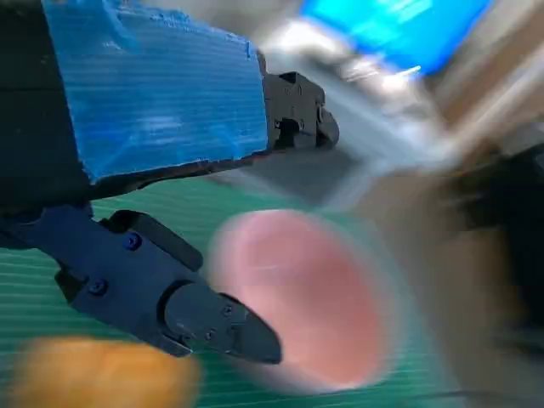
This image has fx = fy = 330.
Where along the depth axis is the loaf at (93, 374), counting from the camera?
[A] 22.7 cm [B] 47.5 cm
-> [A]
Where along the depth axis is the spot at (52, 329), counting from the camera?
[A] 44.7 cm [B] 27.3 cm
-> [B]
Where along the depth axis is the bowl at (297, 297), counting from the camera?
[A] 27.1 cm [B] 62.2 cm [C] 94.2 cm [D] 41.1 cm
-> [D]
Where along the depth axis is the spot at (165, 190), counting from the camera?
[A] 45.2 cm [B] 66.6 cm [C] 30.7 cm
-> [A]
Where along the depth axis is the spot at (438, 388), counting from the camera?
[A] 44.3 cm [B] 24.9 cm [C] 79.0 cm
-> [A]
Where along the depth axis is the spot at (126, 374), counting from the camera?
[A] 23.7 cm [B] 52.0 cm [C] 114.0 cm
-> [A]
